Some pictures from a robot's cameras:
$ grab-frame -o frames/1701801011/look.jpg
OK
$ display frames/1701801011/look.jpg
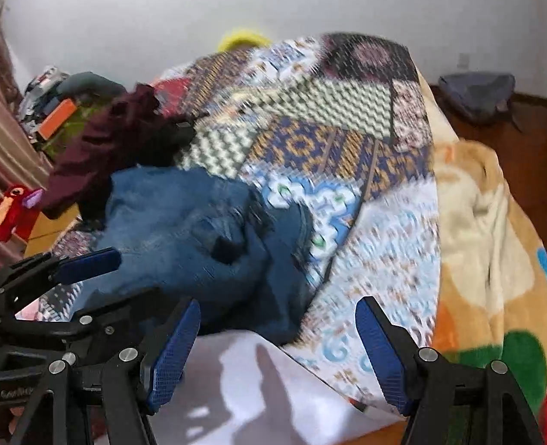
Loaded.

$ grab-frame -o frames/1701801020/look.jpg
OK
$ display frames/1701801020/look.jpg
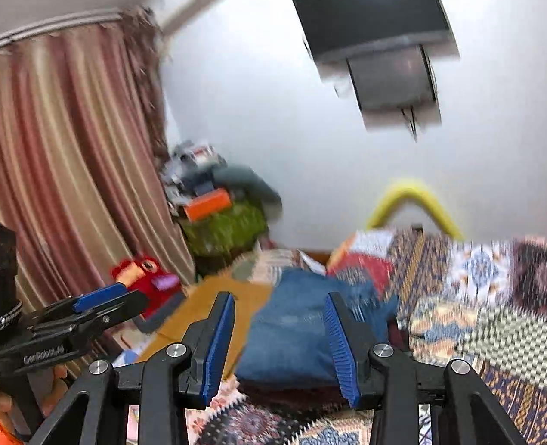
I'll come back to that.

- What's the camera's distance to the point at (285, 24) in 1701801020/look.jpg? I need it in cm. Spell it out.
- One hundred twenty-two centimetres.
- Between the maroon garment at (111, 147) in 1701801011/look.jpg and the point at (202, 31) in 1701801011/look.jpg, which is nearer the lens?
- The maroon garment at (111, 147) in 1701801011/look.jpg.
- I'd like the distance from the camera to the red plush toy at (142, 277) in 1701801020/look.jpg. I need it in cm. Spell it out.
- One hundred six centimetres.
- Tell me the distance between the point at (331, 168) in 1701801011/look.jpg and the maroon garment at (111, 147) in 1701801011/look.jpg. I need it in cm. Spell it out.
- Thirty-three centimetres.
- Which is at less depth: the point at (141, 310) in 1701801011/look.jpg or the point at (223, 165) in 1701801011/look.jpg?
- The point at (141, 310) in 1701801011/look.jpg.
